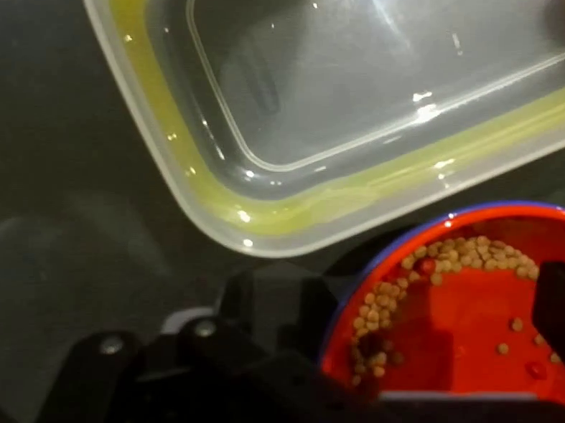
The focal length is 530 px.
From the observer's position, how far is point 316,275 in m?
0.23

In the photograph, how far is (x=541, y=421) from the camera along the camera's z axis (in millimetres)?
88

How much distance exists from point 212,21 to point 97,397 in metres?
0.15

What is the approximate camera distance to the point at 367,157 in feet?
0.71

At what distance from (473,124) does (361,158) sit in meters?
0.05

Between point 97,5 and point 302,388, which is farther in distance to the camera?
point 97,5

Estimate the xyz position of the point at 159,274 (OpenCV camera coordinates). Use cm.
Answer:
(-5.2, 2.7, 22.4)

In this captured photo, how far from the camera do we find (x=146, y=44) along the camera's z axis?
19.2 cm

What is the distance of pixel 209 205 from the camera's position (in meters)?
0.16

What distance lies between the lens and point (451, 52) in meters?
0.21

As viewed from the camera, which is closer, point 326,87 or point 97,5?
point 97,5

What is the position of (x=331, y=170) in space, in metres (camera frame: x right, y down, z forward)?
(0.020, -0.017, 0.216)

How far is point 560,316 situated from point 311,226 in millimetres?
74

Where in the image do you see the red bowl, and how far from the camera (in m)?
(485,310), 0.232 m

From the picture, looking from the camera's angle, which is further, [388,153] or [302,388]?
[388,153]

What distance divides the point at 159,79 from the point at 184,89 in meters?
0.01

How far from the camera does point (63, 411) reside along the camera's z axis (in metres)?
0.09

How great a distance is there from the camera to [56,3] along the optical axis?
0.20m
